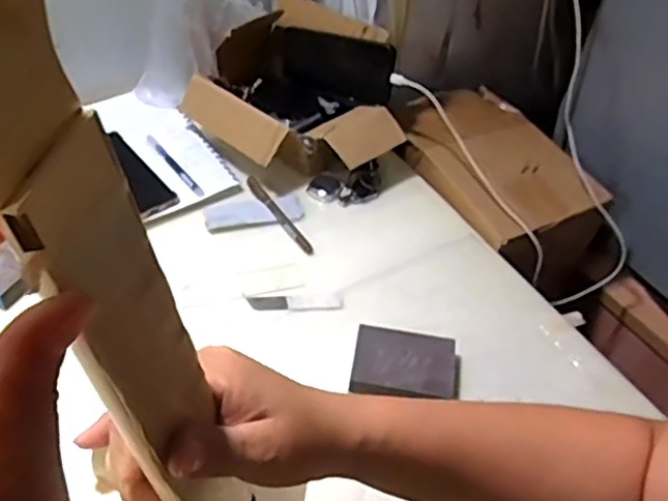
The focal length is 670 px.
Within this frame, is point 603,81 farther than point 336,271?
Yes

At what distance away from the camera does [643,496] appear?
1.148ft

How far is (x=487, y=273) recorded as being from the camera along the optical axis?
0.77 m

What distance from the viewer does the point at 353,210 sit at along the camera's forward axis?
0.82 m

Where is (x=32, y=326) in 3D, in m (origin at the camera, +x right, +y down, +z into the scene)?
(-0.067, 0.017, 0.141)

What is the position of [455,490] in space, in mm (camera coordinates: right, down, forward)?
(60, 121, 340)

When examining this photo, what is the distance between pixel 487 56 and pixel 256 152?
0.39 m

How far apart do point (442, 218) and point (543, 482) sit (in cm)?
49.8

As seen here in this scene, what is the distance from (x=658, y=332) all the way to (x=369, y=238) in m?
0.42

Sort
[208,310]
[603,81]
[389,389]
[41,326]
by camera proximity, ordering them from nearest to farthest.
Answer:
[41,326]
[389,389]
[208,310]
[603,81]

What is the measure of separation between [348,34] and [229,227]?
28.5 cm

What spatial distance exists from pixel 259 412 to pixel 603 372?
0.52m

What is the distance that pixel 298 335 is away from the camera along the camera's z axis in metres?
0.69

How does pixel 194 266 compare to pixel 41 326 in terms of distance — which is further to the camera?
pixel 194 266

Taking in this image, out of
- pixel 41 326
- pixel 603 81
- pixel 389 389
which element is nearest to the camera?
pixel 41 326

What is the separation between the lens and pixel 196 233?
0.78m

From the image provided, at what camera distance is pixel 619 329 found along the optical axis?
3.105ft

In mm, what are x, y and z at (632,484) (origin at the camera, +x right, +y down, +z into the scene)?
(149, 119, 353)

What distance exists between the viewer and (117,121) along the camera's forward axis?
885 millimetres

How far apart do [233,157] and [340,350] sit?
1.014 feet

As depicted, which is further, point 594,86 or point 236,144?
point 594,86

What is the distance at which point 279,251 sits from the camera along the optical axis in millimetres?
769

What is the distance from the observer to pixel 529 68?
995mm
